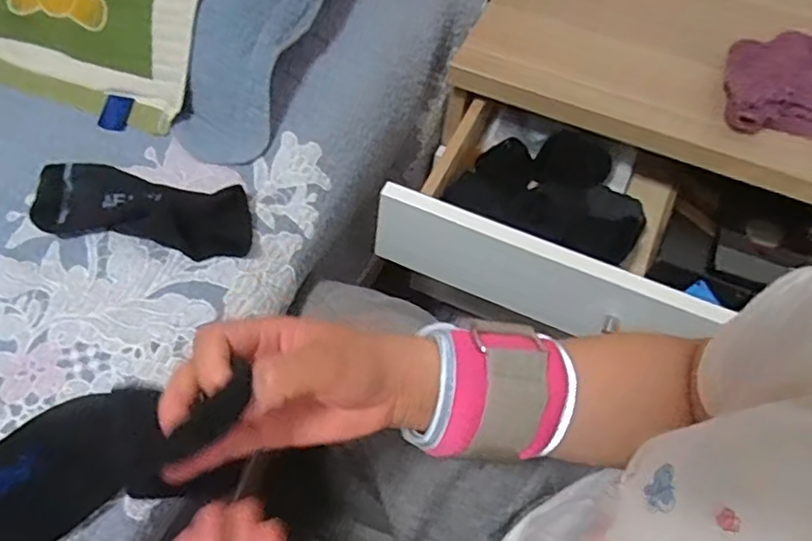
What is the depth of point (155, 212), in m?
0.510
